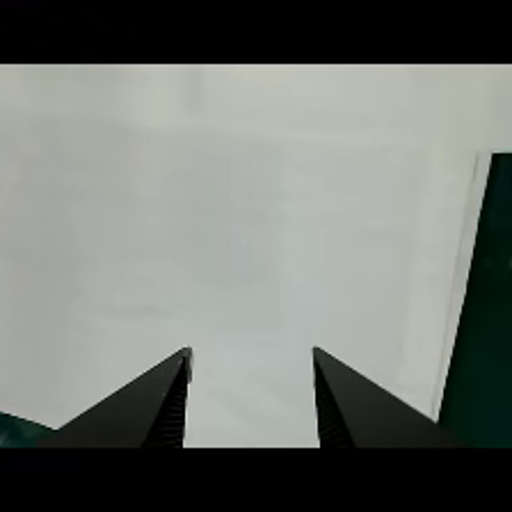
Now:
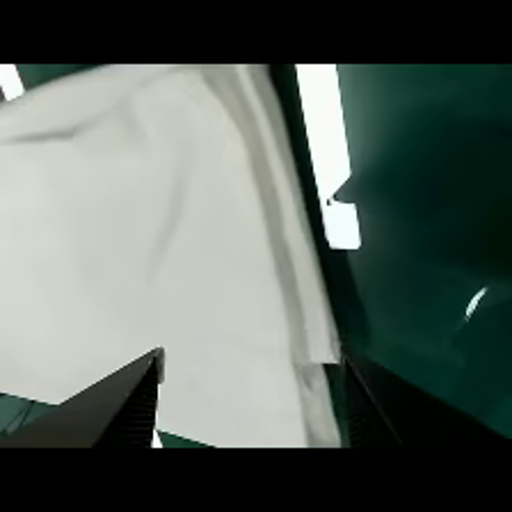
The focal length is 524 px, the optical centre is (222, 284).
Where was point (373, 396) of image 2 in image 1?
on the gripper
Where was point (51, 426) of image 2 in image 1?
on the gripper
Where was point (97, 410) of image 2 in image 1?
on the gripper
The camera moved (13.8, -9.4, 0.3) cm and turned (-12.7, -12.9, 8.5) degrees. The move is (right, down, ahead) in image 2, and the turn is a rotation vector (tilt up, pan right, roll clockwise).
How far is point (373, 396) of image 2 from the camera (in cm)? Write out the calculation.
Match in image 1: it moves with the camera, so can't triangulate
Estimated depth ≈ 13.0 cm
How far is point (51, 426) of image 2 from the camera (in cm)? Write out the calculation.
Match in image 1: it moves with the camera, so can't triangulate
Estimated depth ≈ 11.4 cm
